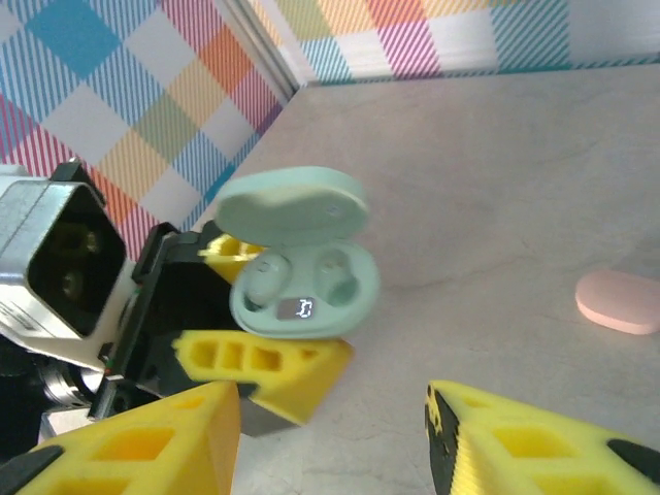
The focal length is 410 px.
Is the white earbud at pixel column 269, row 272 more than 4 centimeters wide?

No

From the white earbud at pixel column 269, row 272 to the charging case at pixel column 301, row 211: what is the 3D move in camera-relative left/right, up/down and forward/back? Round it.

Right 1 centimeter, up 2 centimeters, back 1 centimeter

